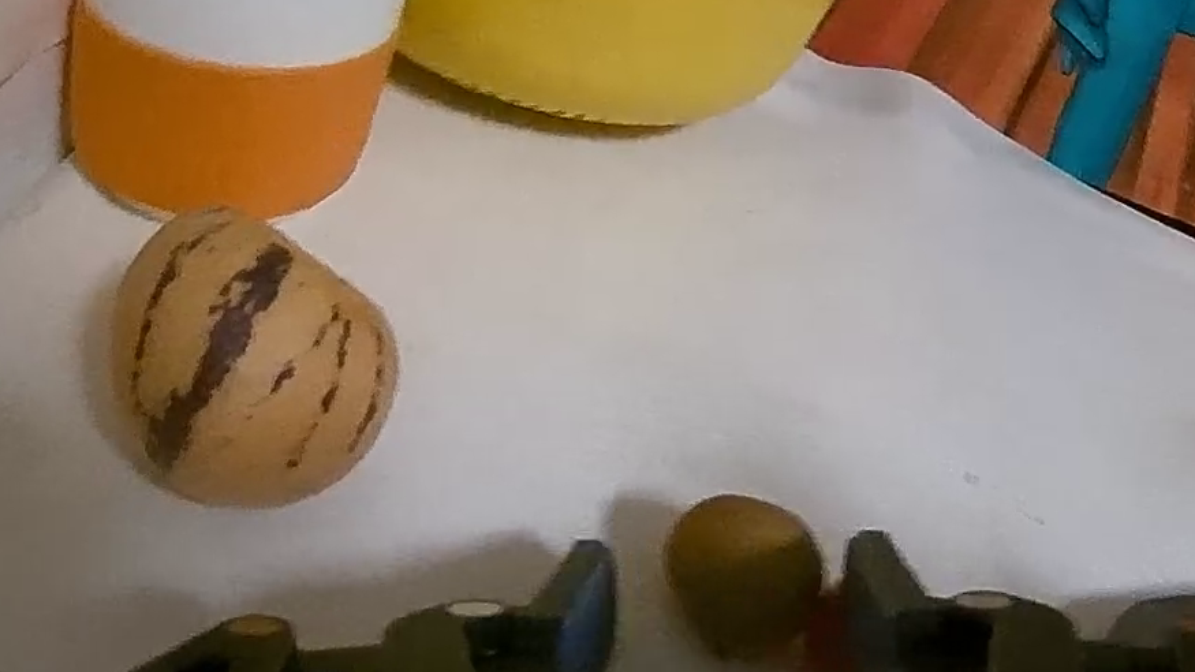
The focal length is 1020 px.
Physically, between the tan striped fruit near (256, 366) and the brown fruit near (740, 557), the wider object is the tan striped fruit.
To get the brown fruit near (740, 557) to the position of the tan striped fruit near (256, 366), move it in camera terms 6.8 cm to the left, 3.3 cm up and 3.4 cm back.
